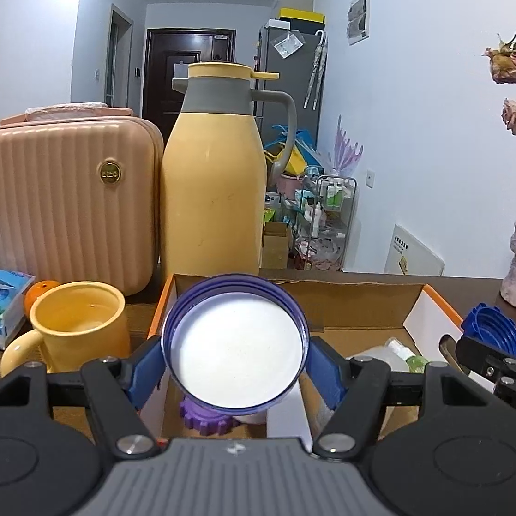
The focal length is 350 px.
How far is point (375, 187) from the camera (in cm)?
172.1
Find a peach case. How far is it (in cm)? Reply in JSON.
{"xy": [54, 201], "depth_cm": 37.8}
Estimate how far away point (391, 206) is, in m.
1.534
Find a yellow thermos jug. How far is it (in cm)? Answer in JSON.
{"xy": [213, 182], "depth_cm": 39.4}
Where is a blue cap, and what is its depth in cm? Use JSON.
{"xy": [493, 327], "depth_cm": 18.0}
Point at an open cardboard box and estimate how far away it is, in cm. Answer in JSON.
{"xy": [359, 304], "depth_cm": 41.3}
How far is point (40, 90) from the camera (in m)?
2.108
